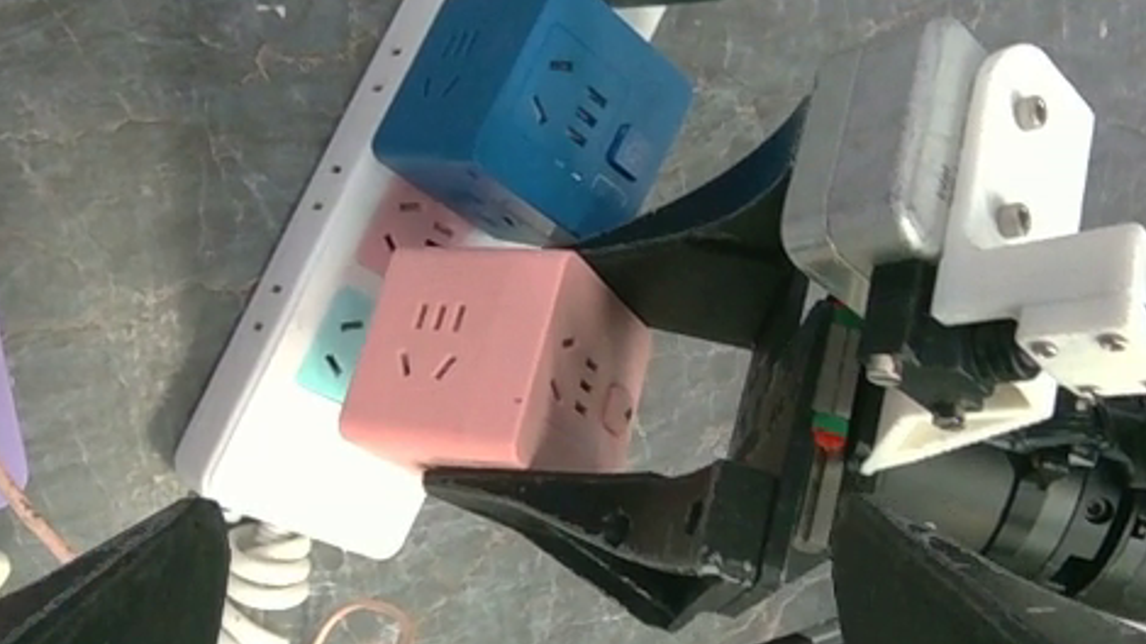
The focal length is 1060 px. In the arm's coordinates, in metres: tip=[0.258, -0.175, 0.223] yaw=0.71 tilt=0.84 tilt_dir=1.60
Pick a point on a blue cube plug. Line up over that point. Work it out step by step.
Blue cube plug: pixel (540, 103)
Spot straight below the gripper: (119, 300)
Gap right in the picture ≈ 0.091 m
Gap up in the picture ≈ 0.056 m
Picture right, in the arm's axes = (cos(yaw), sin(yaw)) = (cos(0.71), sin(0.71)) = (0.758, 0.652)
Picture up, in the arm's axes = (-sin(yaw), cos(yaw)) = (-0.652, 0.758)
Move = gap right · picture right + gap up · picture up = 0.091 · (0.758, 0.652) + 0.056 · (-0.652, 0.758) = (0.032, 0.102) m
New position = tip + move = (0.258, -0.175) + (0.032, 0.102) = (0.290, -0.073) m
Distance to move = √(0.032² + 0.102²) = 0.107 m
Lined up before moving (within 0.02 m)? 0.107 ≥ 0.02, so no
